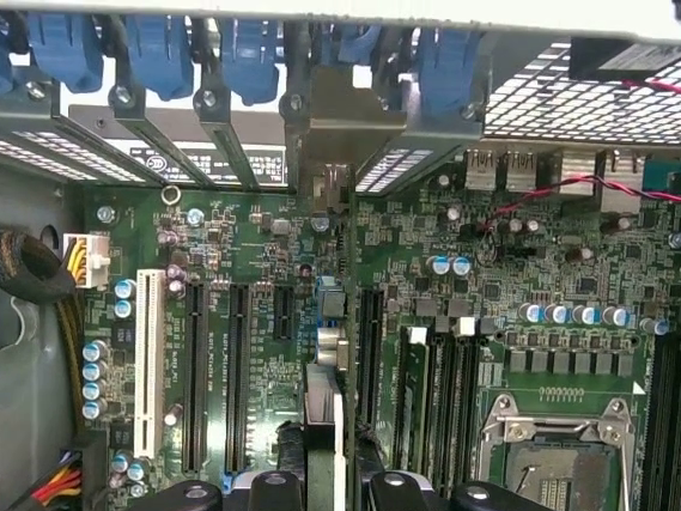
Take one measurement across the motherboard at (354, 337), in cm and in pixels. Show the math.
Physical span ~ 27.3 cm
Edge pixels: (87, 323), (654, 354)
Span in pixels = sqrt((654 - 87)**2 + (354 - 323)**2) = 568 px
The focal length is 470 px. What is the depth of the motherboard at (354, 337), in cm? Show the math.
Depth = focal length * physical span / span in pixels = 470 * 27.3 / 568 = 22.6 cm
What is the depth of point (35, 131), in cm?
12.2
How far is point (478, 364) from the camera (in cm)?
22.1
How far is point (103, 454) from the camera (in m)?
0.218
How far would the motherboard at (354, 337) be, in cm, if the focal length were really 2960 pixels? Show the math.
Depth = focal length * physical span / span in pixels = 2960 * 27.3 / 568 = 142.3 cm
